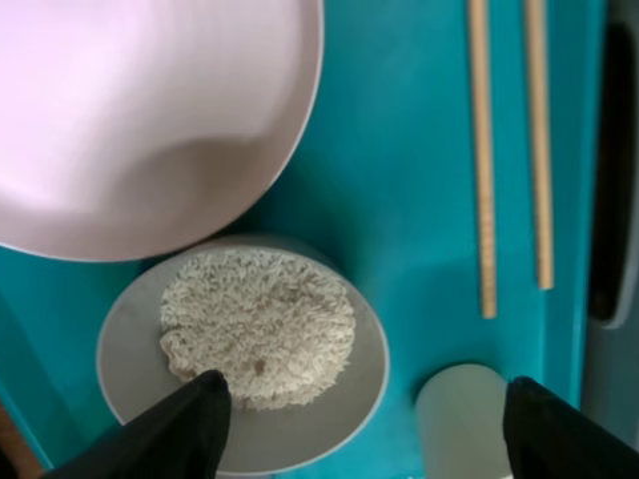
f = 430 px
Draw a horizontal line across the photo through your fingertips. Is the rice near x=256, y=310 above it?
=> yes
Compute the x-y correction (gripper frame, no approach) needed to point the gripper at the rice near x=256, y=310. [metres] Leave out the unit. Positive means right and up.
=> (-0.056, -0.055)
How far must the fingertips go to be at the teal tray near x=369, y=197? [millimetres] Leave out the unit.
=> 128
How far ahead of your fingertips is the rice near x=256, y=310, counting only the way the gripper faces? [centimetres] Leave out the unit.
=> 10.9
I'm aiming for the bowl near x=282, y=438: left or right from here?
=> left
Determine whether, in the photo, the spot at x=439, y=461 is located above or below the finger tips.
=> below
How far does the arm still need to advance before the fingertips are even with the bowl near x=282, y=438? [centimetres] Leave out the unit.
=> 7.9
